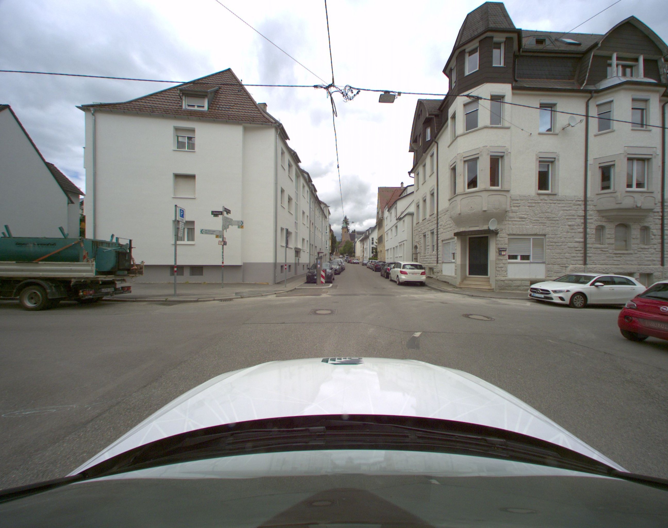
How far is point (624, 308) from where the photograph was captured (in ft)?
18.5

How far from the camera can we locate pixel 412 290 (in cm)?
1338

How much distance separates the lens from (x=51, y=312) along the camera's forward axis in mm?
7163

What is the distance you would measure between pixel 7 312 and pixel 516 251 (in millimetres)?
20615

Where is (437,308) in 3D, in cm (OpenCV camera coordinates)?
(329, 151, 831)

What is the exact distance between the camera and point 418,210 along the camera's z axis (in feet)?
82.2

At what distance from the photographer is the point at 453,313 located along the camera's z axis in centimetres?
751

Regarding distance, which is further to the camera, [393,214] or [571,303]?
[393,214]

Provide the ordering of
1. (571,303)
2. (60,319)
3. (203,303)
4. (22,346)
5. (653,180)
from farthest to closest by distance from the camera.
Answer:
(653,180)
(571,303)
(203,303)
(60,319)
(22,346)

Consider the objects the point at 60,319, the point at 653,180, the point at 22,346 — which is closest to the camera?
the point at 22,346

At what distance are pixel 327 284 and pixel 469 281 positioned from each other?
835cm

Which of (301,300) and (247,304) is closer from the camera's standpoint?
(247,304)

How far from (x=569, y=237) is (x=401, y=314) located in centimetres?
1337

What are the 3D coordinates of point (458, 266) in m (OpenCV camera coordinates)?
(7.16, 0.22, 14.92)

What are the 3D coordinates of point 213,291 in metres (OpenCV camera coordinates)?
(-5.86, 1.35, 11.64)

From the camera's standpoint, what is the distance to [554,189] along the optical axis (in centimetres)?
1409

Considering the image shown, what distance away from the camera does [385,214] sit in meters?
45.2

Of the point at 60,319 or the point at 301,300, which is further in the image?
the point at 301,300

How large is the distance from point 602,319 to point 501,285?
605 centimetres

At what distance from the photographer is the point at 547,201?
13.9 meters

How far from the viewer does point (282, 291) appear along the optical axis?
12373mm

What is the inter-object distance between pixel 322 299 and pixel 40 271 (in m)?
8.64

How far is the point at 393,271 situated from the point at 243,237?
1040cm
